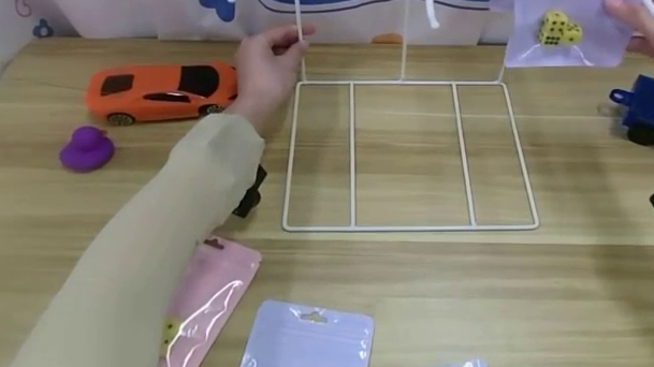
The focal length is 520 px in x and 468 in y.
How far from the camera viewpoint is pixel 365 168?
21.85 inches

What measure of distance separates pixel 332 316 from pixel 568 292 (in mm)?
217

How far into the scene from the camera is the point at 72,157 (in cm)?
56.1

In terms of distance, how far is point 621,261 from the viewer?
49.0 centimetres

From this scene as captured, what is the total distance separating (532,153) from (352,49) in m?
0.26

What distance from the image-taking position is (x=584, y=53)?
0.41 metres

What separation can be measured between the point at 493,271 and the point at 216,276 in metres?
0.26

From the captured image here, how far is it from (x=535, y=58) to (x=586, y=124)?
0.20 m

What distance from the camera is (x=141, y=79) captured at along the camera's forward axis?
0.58 metres

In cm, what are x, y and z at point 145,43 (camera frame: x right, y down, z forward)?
(-22.6, -19.3, 64.5)

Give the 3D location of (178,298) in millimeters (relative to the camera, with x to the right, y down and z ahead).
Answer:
(-129, 110, 491)

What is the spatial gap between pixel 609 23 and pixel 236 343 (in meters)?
0.43

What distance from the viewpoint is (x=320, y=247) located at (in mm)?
513

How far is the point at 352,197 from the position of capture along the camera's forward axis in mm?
539

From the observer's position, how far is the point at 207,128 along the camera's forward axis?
42.3cm

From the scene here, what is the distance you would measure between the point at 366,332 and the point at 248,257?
130 mm

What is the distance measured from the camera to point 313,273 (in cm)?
50.2

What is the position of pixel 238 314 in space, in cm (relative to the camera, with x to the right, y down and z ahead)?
(-7.7, 12.6, 49.0)
